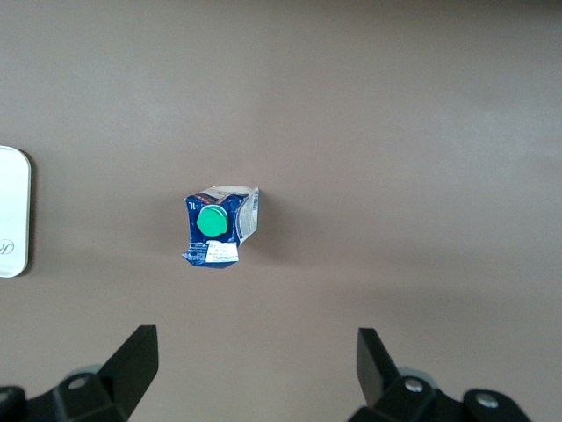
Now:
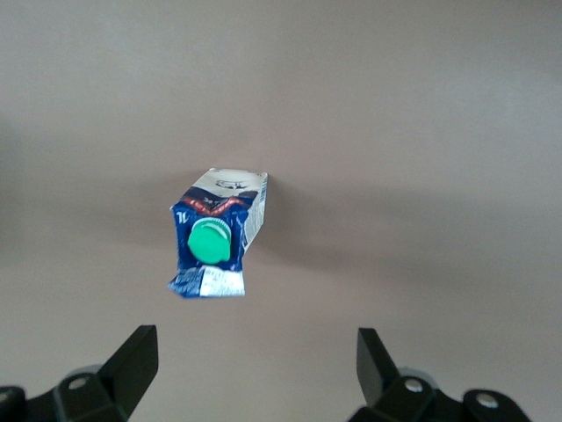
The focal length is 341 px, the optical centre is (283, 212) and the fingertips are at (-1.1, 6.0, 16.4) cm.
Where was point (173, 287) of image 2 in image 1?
[186, 256]
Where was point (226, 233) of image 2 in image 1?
[224, 214]
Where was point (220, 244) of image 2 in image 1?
[219, 222]
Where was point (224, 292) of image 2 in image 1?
[223, 259]
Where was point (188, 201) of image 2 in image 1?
[196, 196]
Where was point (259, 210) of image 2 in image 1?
[252, 216]
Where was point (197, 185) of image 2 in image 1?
[202, 192]
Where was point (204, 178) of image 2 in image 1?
[207, 190]
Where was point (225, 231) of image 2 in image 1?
[223, 213]
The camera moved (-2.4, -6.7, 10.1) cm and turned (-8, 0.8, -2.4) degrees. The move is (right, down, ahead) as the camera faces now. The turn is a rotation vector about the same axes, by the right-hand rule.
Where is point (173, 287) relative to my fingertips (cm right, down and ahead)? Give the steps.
Match in image 1: (186, 256)
Lens distortion: small
Corrected for the turn = (186, 256) rotated by (8, -0.8, 2.4) degrees = (181, 204)
Parallax in y = 204 - 287 = -83 px
Pixels from centre = 204 - 212 = -8 px
Depth = (focal length * move down - pixels from centre * move ahead) / parallax = (341 * (-6.7) - (-8) * 10.1) / (-83) = (-2284.7 - (-80.8)) / (-83) = -2203.9 / (-83) = 26.6 cm
Right of the camera = (x - centre x) * depth / focal length = (173 - 283) * 26.6 / 341 = -8.6 cm
Down from the camera = (y - centre y) * depth / focal length = (287 - 212) * 26.6 / 341 = 5.9 cm
Offset = (right, down, depth) - fingertips = (-8.6, 5.9, 26.6) - (-1.1, 6.0, 16.4) = (-7.5, -0.1, 10.2) cm
Between the fingers? no
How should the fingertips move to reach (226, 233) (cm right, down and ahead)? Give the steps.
Match in image 1: (224, 214)
Lens distortion: small
Corrected for the turn = (224, 214) rotated by (8, -0.8, 2.4) degrees = (219, 163)
Parallax in y = 163 - 233 = -70 px
Pixels from centre = 163 - 212 = -49 px
Depth = (focal length * move down - pixels from centre * move ahead) / parallax = (341 * (-6.7) - (-49) * 10.1) / (-70) = (-2284.7 - (-494.9)) / (-70) = -1789.8 / (-70) = 25.6 cm
Right of the camera = (x - centre x) * depth / focal length = (226 - 283) * 25.6 / 341 = -4.3 cm
Down from the camera = (y - centre y) * depth / focal length = (233 - 212) * 25.6 / 341 = 1.6 cm
Offset = (right, down, depth) - fingertips = (-4.3, 1.6, 25.6) - (-1.1, 6.0, 16.4) = (-3.2, -4.4, 9.2) cm
Between the fingers? no
